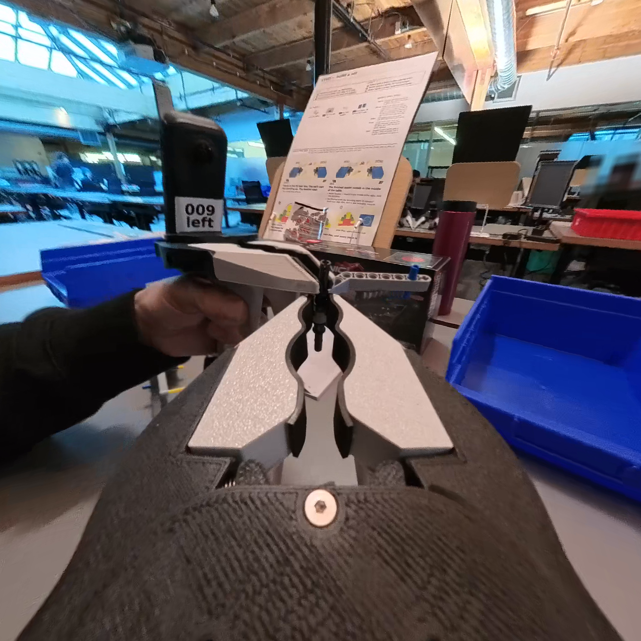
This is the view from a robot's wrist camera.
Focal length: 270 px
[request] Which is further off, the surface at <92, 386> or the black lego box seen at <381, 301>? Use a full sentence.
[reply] Comparing the surface at <92, 386> with the black lego box seen at <381, 301>, the object at greater depth is the black lego box seen at <381, 301>.
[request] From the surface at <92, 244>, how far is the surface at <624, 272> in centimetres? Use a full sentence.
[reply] Taking depth into account, the surface at <92, 244> and the surface at <624, 272> are 230.1 centimetres apart.
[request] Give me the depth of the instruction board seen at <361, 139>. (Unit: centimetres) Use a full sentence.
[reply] Looking through the camera, the instruction board seen at <361, 139> is about 55.8 centimetres away.
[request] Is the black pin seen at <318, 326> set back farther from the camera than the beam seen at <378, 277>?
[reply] no
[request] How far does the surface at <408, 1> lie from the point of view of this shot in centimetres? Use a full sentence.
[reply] In this image, the depth of the surface at <408, 1> is roughly 394.4 centimetres.
